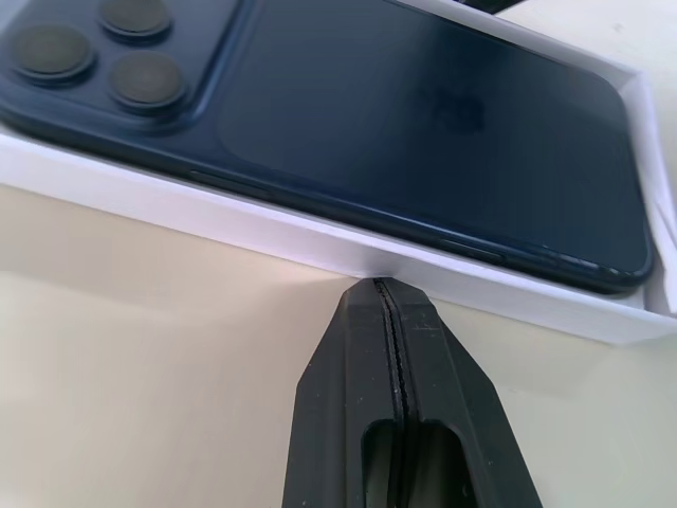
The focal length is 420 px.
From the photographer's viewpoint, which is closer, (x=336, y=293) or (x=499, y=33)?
(x=336, y=293)

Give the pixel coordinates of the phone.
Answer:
(423, 139)

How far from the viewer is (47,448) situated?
7.8 centimetres

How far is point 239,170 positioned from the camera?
84 mm

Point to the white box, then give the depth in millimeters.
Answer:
(318,247), 91 millimeters

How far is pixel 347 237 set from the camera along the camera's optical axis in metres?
0.086

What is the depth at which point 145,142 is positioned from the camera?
82 mm

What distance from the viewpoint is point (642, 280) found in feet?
0.322

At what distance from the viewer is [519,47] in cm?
12.4

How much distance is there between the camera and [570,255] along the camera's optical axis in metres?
0.095

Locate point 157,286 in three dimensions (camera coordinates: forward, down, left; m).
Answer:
(0.091, 0.007, 0.040)

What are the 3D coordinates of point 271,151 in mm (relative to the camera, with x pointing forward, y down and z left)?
(87, -22, 14)

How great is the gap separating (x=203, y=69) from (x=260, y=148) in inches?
0.92

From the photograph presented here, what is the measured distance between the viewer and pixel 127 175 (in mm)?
81

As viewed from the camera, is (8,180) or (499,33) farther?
(499,33)

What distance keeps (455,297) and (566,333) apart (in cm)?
3.6

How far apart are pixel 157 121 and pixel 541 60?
0.109 m

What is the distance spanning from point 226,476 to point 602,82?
0.148 m
